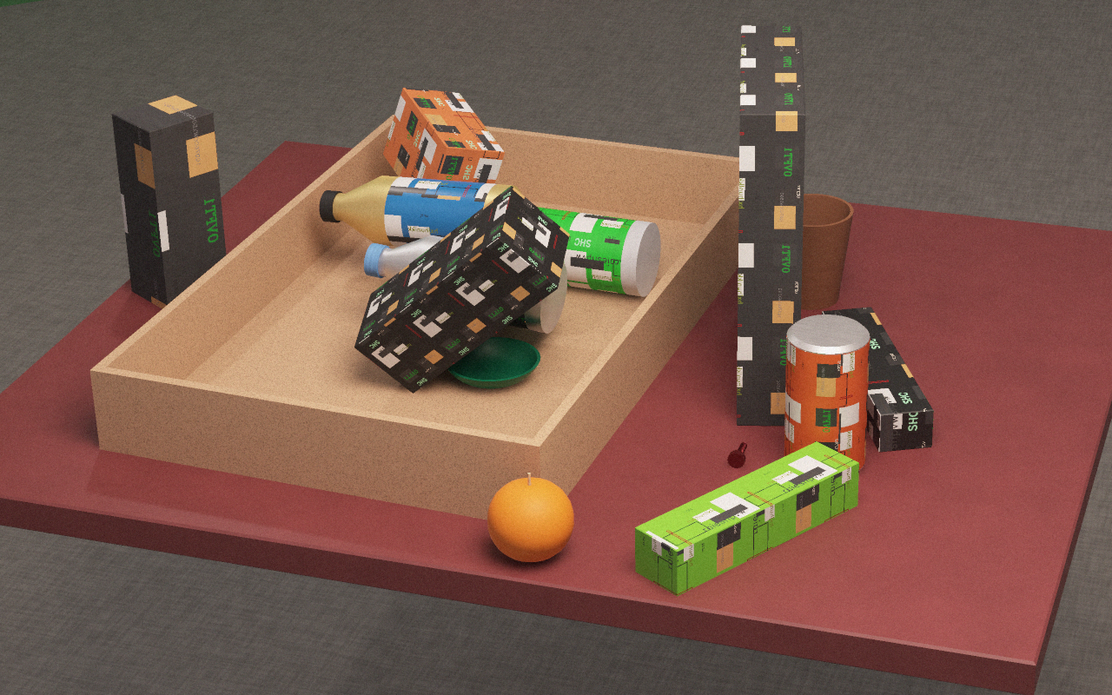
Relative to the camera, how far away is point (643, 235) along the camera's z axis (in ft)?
7.423

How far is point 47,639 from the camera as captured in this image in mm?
3066

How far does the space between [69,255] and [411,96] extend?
72.91 inches

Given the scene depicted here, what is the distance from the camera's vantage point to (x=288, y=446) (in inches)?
78.40

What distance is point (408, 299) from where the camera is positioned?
6.828ft

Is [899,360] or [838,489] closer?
[838,489]

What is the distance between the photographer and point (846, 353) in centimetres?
193.6

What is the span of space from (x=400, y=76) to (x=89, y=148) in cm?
64.9

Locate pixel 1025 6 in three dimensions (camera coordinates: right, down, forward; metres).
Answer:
(0.970, -0.705, 5.081)

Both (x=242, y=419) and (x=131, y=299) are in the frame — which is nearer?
(x=242, y=419)

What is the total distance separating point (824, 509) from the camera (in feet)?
6.320

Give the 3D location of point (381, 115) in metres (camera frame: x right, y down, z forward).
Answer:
(-0.328, -0.437, 4.625)

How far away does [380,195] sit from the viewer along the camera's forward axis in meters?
2.275

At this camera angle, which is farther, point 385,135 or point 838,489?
point 385,135

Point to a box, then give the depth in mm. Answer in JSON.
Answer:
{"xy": [463, 290], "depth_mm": 2051}

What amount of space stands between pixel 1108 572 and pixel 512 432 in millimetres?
1326

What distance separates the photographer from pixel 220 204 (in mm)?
2296

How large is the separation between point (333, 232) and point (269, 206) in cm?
12.9
